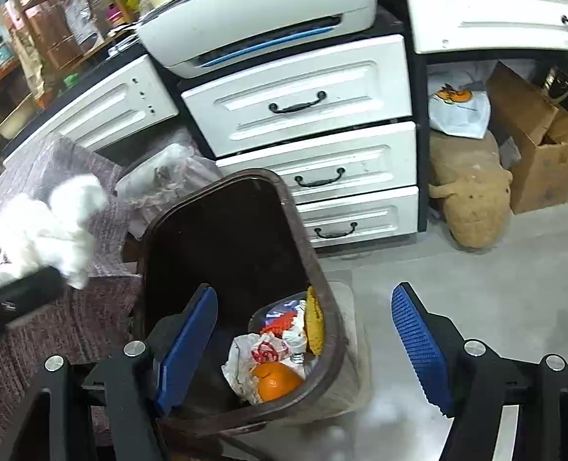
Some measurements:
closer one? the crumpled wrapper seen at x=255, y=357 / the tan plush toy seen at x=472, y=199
The crumpled wrapper.
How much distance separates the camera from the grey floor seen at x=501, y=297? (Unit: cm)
It's 63.3 cm away.
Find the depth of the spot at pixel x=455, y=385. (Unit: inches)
2.5 in from the camera.
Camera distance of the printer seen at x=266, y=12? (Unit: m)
Around 0.368 m.
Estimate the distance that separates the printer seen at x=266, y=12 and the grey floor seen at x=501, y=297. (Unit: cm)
Approximately 83.2 cm.
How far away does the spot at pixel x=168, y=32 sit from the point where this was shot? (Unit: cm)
It's roughly 39.7 cm from the lens.
